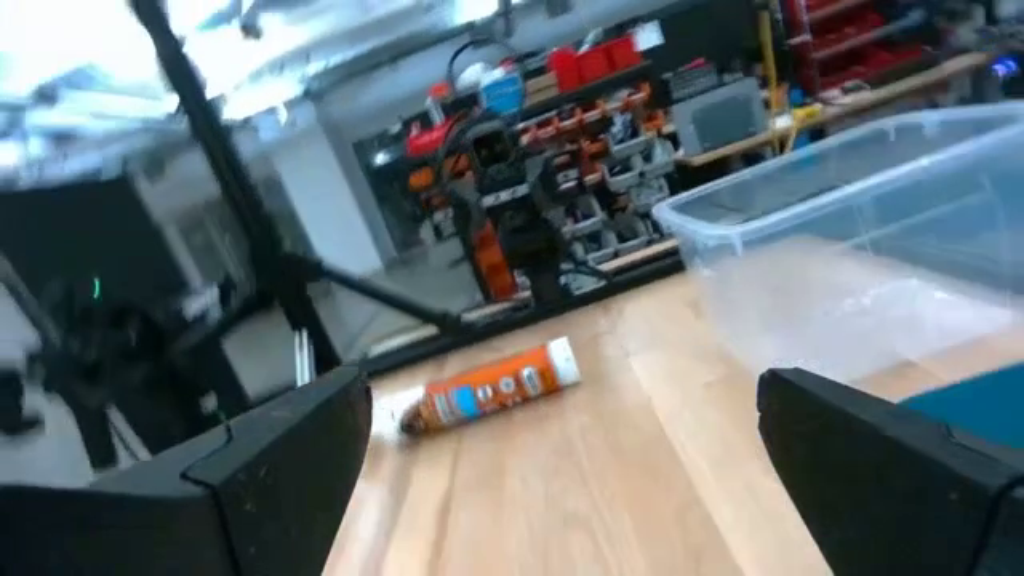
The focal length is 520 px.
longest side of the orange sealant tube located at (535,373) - 8 inches
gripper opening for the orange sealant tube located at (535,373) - 2 inches
